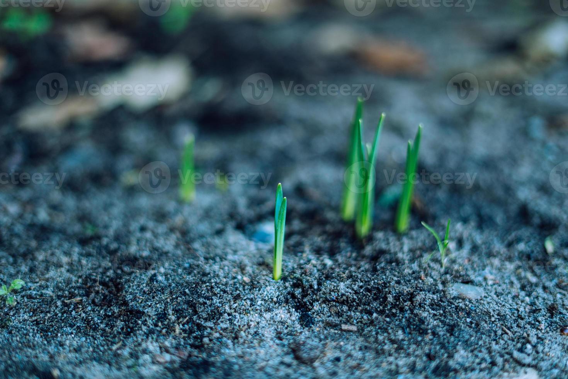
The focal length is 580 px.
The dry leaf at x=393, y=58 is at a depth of five hundred eighty-eight millimetres.
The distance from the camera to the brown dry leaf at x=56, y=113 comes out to five hundred seventeen millimetres.
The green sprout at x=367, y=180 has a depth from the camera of three hundred sixty-three millimetres.
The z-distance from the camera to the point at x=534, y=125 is four hundred eighty-nine millimetres.
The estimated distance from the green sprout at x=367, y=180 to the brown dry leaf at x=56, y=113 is three hundred four millimetres.
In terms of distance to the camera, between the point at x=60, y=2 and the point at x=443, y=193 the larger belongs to the point at x=60, y=2.
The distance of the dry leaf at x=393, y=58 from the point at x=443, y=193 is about two hundred two millimetres.
